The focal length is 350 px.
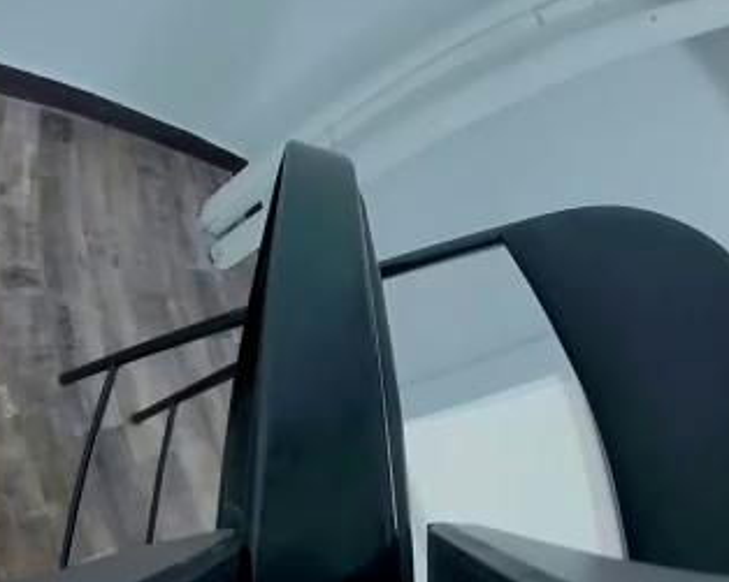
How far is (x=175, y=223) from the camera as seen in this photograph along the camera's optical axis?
102.8 centimetres

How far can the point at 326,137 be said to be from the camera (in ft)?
3.136

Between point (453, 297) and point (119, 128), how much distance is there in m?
1.181

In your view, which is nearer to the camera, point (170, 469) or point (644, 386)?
point (644, 386)

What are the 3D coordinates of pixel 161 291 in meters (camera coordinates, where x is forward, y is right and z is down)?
(0.873, -0.550, -0.016)

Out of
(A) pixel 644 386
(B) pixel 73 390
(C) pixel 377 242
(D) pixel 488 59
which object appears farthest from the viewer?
(C) pixel 377 242

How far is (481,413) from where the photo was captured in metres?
1.245

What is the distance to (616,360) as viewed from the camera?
9.04 inches

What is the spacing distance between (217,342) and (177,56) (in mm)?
856

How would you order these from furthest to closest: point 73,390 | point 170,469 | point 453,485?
point 453,485 → point 170,469 → point 73,390

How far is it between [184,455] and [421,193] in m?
0.977

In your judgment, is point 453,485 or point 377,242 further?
point 453,485

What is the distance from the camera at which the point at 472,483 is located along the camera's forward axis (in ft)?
4.042

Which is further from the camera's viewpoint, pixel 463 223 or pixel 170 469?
pixel 463 223

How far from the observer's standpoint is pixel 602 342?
24.0 cm

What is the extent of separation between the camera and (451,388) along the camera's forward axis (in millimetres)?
994

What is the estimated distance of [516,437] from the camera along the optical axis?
1.184 meters

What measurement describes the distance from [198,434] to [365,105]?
96.0 centimetres

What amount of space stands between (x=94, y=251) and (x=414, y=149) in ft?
2.742

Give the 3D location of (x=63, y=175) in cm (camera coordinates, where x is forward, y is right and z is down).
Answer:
(74.2, -77.2, -34.2)

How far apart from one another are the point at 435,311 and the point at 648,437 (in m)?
0.840

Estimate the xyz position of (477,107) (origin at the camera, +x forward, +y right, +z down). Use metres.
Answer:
(0.807, 0.268, -0.444)

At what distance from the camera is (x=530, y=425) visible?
1167 millimetres
